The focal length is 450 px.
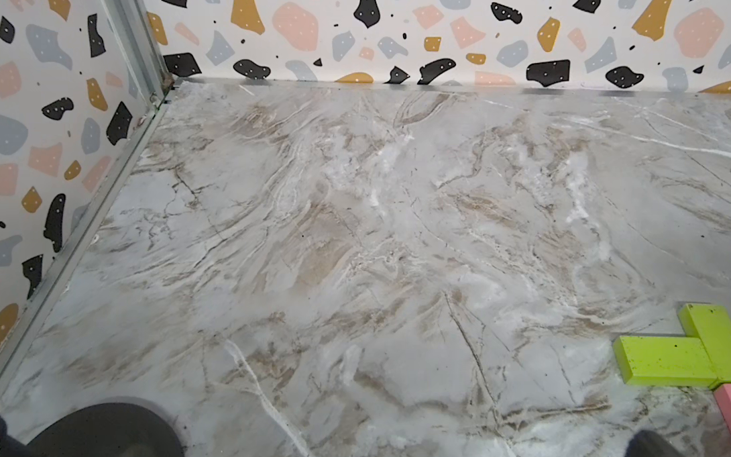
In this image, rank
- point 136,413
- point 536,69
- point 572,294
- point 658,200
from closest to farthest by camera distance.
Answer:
point 136,413
point 572,294
point 658,200
point 536,69

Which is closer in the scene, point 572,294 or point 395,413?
point 395,413

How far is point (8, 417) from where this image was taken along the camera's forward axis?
0.32 meters

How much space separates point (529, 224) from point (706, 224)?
166mm

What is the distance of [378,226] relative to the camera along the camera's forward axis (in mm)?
414

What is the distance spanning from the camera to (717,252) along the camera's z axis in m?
0.39

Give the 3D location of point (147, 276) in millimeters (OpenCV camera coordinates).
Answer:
(-182, 37, 385)

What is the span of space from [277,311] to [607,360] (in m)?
0.25

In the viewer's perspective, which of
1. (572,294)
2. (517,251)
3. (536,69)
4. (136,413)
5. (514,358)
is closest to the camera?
(136,413)

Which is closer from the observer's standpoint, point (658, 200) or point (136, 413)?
point (136, 413)

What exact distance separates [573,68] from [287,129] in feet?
1.18

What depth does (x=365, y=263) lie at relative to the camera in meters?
0.39

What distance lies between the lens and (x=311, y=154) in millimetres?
474

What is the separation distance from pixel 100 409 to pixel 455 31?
1.586 feet

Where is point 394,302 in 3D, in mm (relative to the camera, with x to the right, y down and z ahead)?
(23, 56, 365)

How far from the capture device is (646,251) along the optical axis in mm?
392

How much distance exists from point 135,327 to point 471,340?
0.852ft

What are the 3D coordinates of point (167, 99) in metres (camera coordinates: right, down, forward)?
(-0.246, -0.151, 0.564)

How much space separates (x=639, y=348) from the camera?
32.4 cm

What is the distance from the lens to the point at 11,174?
40.0 centimetres

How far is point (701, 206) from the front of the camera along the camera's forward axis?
42.5 cm

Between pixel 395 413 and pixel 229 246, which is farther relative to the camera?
pixel 229 246

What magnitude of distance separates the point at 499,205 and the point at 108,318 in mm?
347
